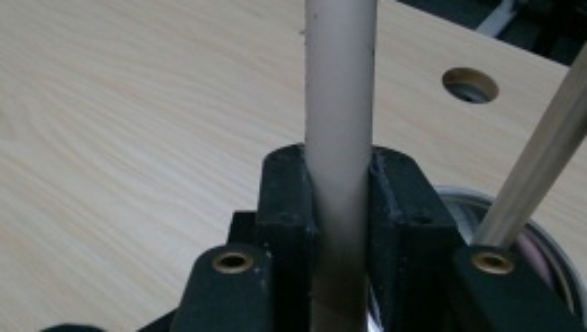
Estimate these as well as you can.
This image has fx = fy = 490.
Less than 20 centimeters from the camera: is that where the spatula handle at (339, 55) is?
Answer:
yes
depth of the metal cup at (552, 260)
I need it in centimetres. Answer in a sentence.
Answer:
Judging by eye, the metal cup at (552, 260) is 31 centimeters from the camera.
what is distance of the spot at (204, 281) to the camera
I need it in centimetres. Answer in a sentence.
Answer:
The range from the camera to the spot at (204, 281) is 7 centimeters.
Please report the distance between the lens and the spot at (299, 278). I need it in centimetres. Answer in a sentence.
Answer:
Measured from the camera, the spot at (299, 278) is 8 centimeters away.
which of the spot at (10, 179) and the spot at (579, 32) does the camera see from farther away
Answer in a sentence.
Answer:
Between the spot at (579, 32) and the spot at (10, 179), the one that lies farther from the camera is the spot at (579, 32).
